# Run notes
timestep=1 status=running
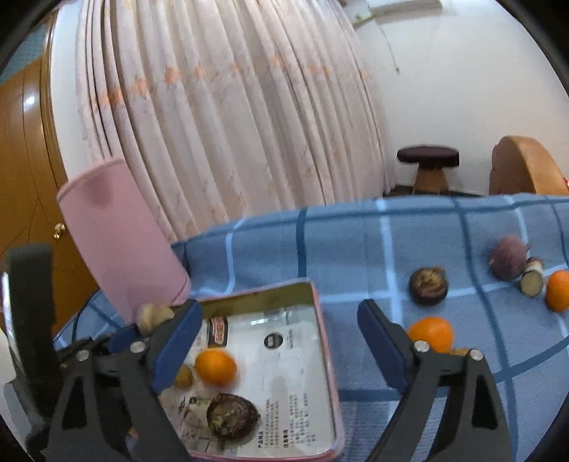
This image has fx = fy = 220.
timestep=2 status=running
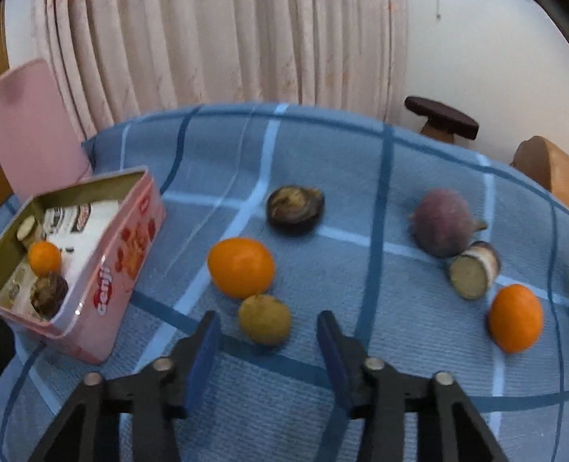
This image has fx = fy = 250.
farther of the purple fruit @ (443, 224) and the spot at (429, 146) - The spot at (429, 146)
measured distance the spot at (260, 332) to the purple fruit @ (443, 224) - 5.2 in
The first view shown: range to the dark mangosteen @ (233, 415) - 4.5 in
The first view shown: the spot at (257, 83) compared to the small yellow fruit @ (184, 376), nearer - The small yellow fruit @ (184, 376)
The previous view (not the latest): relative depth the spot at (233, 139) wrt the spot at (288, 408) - 34.4 in
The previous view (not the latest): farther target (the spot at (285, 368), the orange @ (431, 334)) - The spot at (285, 368)
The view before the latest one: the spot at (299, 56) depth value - 41.6 in
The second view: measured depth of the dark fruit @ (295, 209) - 6.7 in
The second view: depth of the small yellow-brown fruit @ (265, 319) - 4.4 in
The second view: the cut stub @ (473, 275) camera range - 5.0 in
